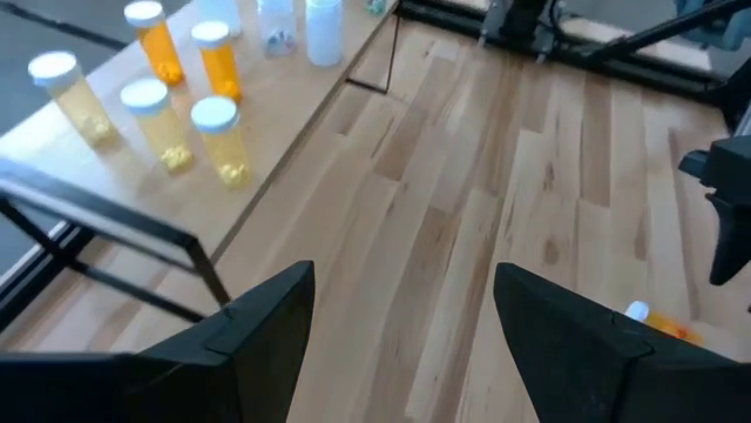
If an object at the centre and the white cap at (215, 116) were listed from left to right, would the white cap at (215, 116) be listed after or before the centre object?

before

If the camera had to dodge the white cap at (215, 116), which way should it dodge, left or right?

right

